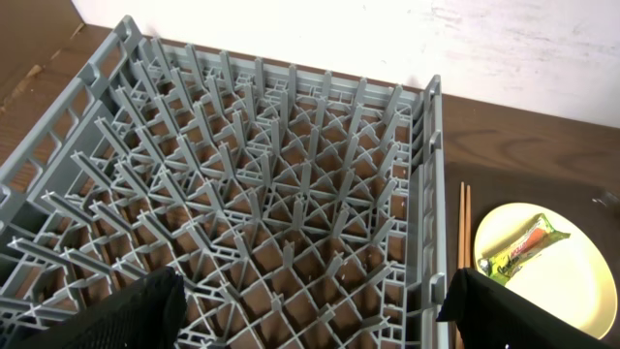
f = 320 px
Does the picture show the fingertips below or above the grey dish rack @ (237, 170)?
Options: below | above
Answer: below
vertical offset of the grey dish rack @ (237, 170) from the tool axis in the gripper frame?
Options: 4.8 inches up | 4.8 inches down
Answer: 4.8 inches down
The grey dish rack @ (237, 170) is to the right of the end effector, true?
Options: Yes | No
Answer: No
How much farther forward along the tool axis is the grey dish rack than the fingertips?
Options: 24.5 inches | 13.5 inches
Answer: 13.5 inches
